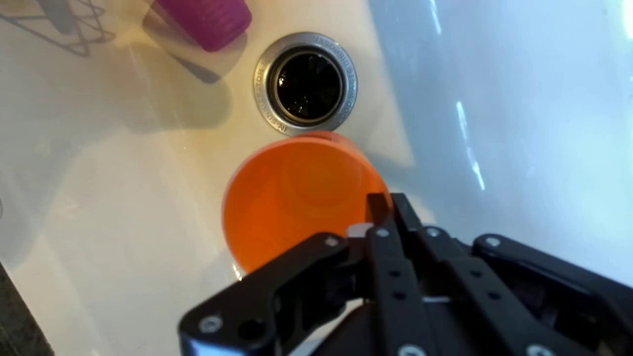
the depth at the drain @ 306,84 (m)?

Approximately 0.411 metres.

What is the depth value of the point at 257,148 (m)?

Approximately 0.419 metres.

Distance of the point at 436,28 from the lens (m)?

Approximately 0.374 metres.

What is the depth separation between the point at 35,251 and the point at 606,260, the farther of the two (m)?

Approximately 0.151 metres.

